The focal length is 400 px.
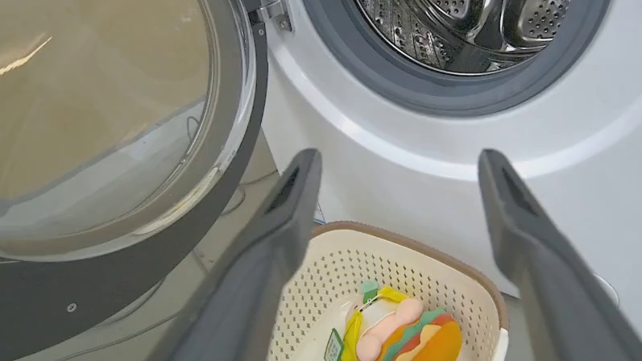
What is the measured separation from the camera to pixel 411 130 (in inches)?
19.81

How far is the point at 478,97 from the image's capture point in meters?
0.412

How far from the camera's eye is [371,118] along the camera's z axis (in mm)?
533

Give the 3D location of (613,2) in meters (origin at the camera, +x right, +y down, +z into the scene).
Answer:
(0.237, -0.145, 0.276)

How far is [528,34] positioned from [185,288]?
2.532 feet

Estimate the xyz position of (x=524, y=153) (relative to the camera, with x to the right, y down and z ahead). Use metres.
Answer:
(0.225, -0.029, 0.413)

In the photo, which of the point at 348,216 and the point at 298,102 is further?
the point at 348,216

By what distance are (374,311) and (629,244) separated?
1.066 ft

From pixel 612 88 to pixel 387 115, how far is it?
0.264 m

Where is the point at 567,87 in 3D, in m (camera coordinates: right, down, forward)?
(0.234, -0.088, 0.342)

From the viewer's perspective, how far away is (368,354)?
1.675 ft

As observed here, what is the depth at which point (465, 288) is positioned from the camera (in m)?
0.493

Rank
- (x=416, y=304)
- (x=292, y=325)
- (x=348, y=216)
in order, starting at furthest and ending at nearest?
1. (x=348, y=216)
2. (x=292, y=325)
3. (x=416, y=304)

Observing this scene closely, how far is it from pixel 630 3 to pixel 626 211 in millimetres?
210

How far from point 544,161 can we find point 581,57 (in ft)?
0.400

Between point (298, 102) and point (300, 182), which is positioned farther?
point (298, 102)

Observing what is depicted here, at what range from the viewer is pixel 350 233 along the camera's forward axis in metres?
0.583

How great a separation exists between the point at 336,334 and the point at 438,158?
0.276 meters

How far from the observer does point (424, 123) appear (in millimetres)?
483

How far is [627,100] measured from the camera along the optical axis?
313 millimetres

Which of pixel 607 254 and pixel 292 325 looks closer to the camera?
pixel 607 254

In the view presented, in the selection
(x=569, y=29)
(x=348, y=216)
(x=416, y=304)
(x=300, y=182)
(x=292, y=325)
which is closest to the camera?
(x=300, y=182)

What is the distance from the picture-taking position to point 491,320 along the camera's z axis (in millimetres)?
453
